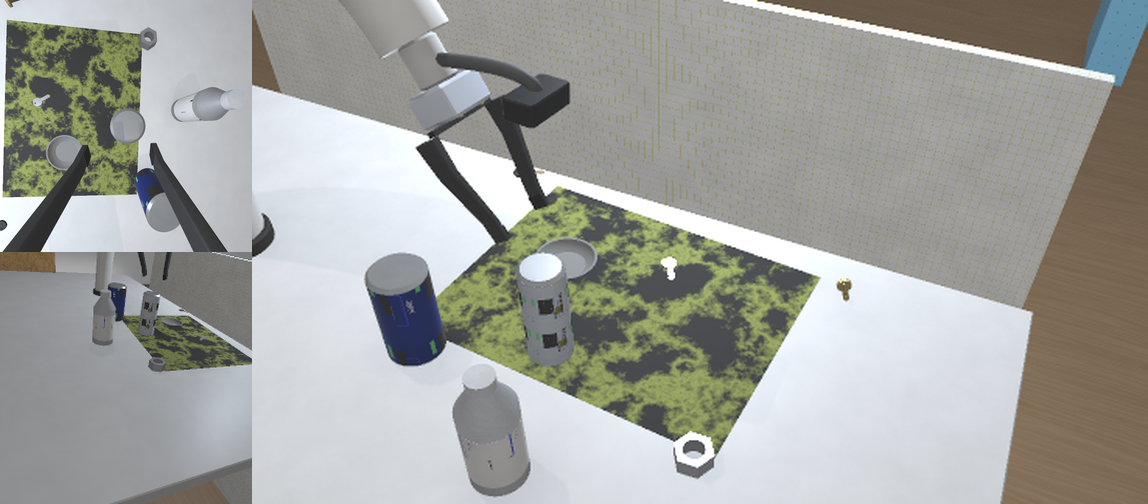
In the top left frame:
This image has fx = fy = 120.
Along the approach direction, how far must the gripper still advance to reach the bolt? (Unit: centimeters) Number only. 28.2
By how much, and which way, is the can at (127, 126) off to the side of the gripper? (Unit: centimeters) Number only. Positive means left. -1.0
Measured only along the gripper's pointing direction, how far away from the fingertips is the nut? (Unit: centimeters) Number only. 28.0
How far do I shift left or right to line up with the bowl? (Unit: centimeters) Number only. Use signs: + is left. 14.4
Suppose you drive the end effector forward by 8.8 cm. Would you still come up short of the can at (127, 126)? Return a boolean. false
